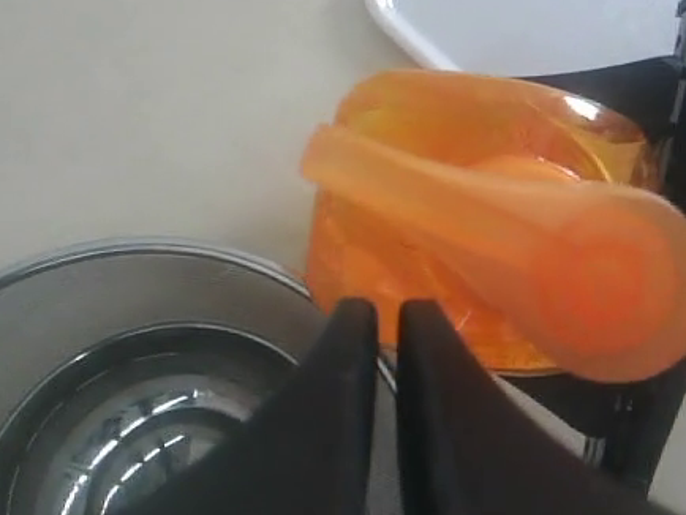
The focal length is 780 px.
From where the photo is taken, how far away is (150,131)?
40.0cm

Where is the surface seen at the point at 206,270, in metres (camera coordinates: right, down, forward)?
(-0.052, 0.005, 0.305)

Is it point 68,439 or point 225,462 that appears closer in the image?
point 225,462

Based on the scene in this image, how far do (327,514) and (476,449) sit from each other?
0.75 inches

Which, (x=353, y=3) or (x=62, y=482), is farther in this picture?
(x=353, y=3)

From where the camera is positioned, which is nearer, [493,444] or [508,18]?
[493,444]

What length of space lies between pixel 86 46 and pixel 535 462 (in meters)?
0.387

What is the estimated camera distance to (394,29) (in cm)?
42.1

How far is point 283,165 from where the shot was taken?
0.402 metres

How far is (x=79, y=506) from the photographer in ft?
0.952

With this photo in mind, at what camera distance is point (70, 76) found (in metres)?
0.402

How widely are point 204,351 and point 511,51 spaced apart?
0.246m

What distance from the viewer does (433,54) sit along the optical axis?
42.1cm

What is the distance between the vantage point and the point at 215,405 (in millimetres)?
299

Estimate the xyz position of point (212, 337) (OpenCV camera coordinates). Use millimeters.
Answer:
(-49, 30, 303)

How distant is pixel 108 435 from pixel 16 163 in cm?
16.6

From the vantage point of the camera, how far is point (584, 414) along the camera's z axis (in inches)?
10.05
